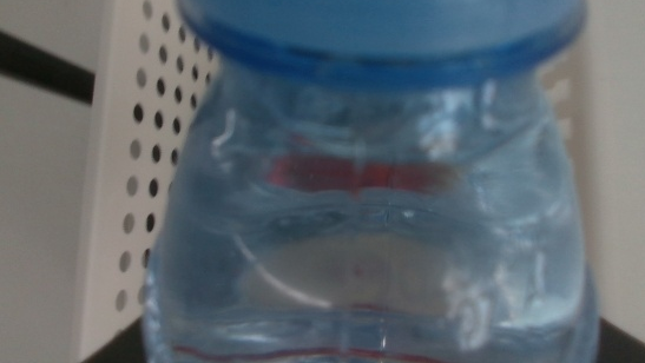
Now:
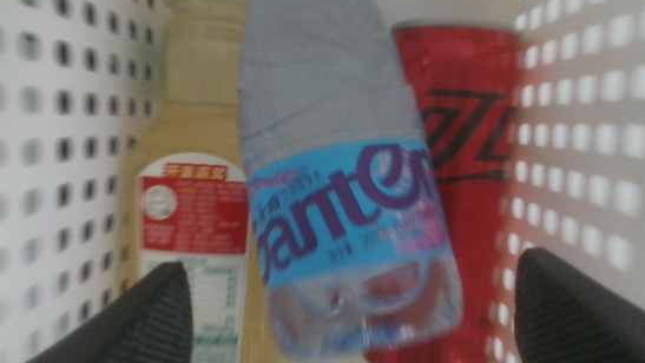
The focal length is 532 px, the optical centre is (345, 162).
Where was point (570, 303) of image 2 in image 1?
on the gripper
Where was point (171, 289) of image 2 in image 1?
on the gripper
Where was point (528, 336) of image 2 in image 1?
on the gripper
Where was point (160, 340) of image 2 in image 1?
on the gripper
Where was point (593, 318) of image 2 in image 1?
on the gripper
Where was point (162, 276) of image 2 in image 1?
on the gripper
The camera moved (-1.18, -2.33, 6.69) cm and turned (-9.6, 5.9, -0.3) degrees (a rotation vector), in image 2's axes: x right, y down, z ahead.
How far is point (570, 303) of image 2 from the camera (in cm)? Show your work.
Match in image 1: it moves with the camera, so can't triangulate
Depth ≈ 9.3 cm
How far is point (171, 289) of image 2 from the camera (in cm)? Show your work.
Match in image 1: it moves with the camera, so can't triangulate
Depth ≈ 10.6 cm
